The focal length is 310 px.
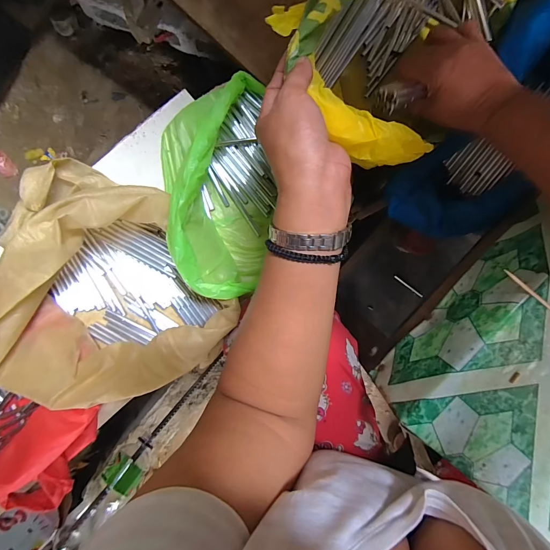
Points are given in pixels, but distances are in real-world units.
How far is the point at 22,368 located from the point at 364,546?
1.178ft

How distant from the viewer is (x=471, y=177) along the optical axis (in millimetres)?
406

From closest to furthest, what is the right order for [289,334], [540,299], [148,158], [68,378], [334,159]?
[334,159]
[289,334]
[540,299]
[68,378]
[148,158]

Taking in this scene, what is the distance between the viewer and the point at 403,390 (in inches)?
12.92

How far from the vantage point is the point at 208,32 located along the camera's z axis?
1.165 ft

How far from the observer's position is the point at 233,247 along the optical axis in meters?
0.41

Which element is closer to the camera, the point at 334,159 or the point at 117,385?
the point at 334,159

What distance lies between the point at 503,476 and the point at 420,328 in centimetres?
15.3

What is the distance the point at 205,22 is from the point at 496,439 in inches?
21.70

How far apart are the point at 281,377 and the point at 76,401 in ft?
0.78

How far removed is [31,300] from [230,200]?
0.814 ft

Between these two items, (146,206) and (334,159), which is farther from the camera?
(146,206)

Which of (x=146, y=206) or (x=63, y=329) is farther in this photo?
(x=63, y=329)

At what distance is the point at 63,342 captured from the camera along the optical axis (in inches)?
13.83

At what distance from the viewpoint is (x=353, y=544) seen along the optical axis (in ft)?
0.66

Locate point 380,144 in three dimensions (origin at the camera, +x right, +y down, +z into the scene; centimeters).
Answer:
(10.0, -12.5, 28.6)

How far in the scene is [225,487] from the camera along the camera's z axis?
8.26 inches

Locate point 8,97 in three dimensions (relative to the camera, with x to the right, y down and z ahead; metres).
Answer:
(-0.643, -0.431, 0.708)

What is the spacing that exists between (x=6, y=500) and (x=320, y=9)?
0.68 meters

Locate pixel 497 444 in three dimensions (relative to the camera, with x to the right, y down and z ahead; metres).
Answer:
(0.214, 0.161, 0.313)

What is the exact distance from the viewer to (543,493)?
1.073 feet

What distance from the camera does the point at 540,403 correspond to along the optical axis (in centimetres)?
30.8

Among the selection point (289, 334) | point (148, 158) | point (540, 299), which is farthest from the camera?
point (148, 158)
